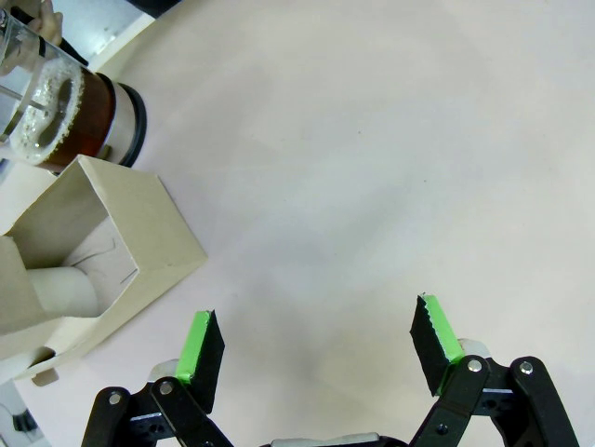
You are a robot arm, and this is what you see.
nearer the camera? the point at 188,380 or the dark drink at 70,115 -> the point at 188,380
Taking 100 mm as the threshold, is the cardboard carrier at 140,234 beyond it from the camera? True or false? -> true
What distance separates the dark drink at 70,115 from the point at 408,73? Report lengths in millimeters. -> about 255 mm
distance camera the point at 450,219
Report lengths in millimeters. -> about 226 mm
